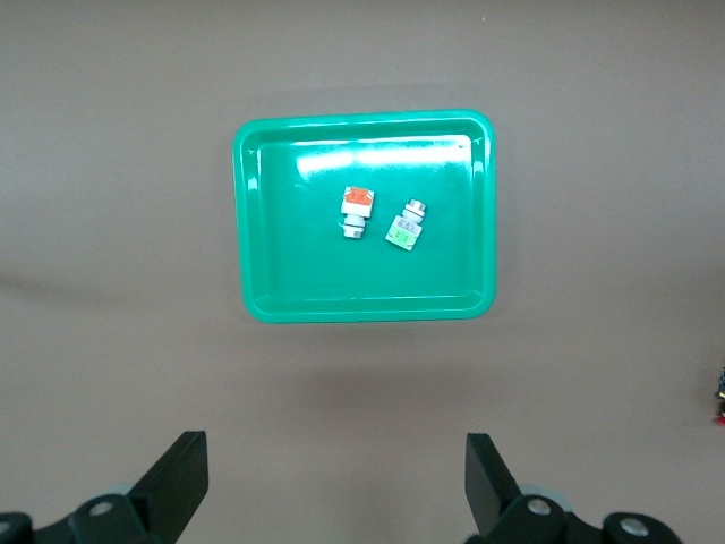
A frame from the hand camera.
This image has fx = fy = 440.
**Question:** From the fingertips, how would one move along the gripper's axes to arrive at the green tray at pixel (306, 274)?
Options: 7.2 cm to the right; 2.7 cm up; 44.0 cm forward | 7.2 cm to the left; 2.7 cm down; 44.0 cm forward | 7.2 cm to the right; 2.7 cm down; 44.0 cm forward | 7.2 cm to the left; 2.7 cm up; 44.0 cm forward
**Answer:** 7.2 cm to the left; 2.7 cm up; 44.0 cm forward

